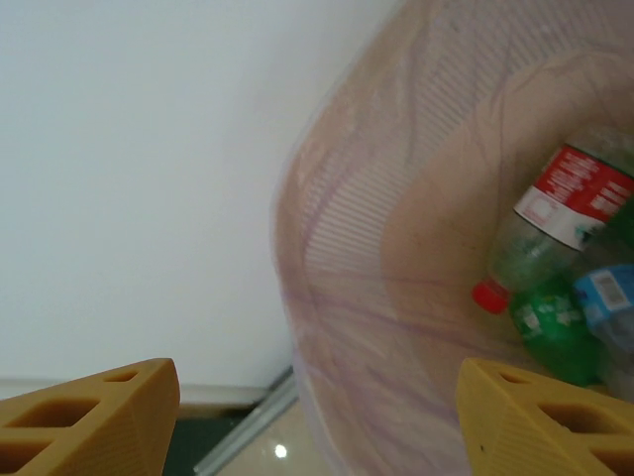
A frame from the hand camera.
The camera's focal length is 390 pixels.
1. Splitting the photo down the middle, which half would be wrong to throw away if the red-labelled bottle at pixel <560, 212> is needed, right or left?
Right
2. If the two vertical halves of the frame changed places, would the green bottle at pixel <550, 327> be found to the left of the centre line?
Yes
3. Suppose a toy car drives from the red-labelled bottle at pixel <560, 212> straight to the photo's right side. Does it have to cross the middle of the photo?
No
